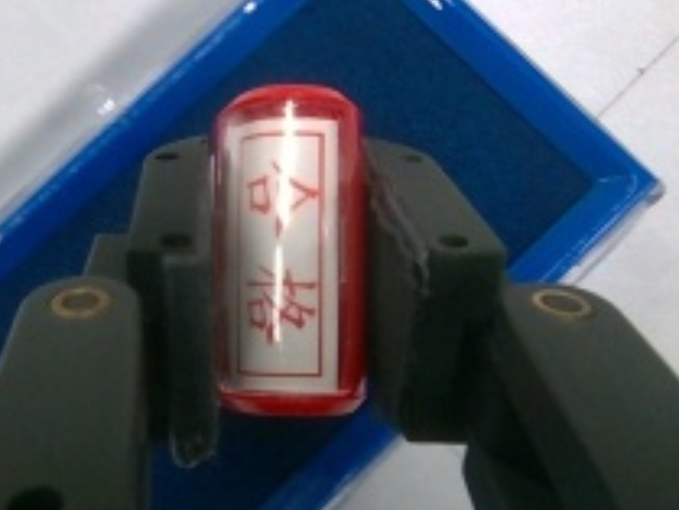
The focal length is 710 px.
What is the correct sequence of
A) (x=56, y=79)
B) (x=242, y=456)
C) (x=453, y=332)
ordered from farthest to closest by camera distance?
(x=56, y=79) > (x=242, y=456) > (x=453, y=332)

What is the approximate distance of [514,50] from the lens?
0.144 metres

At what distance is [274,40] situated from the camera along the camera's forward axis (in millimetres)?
143

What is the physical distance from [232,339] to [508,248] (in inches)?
2.46

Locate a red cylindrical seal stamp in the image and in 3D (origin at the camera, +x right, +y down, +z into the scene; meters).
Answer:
[287, 258], at (-0.008, 0.001, 0.101)

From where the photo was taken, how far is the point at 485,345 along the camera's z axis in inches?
3.45

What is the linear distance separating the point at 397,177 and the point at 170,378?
0.043 meters

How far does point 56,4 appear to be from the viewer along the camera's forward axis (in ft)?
0.504

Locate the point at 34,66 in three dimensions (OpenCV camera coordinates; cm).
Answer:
(-6.9, -4.3, 15.1)

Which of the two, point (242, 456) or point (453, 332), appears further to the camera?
point (242, 456)

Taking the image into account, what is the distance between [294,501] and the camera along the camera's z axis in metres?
0.129

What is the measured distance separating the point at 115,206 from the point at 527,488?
92 millimetres

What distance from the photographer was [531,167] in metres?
0.144

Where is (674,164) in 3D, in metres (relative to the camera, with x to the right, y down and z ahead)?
(0.070, -0.019, 0.162)

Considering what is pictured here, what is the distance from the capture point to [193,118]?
13.9 centimetres

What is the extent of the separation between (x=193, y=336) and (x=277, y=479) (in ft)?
0.184

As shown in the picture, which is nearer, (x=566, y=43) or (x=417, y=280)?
(x=417, y=280)

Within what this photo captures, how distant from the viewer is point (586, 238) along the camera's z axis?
0.141 meters
